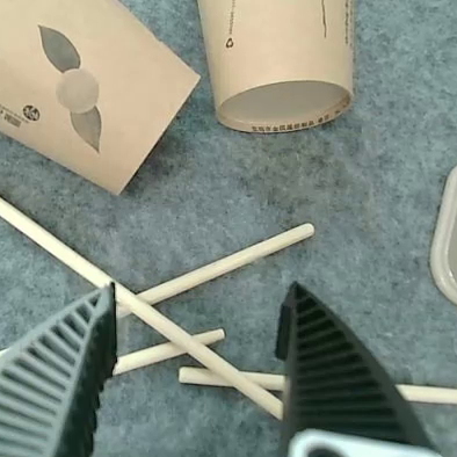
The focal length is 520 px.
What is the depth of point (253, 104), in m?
0.188
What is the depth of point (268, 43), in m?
0.169
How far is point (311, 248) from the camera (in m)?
0.200
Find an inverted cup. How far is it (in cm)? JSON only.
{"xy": [281, 28], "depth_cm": 16.8}
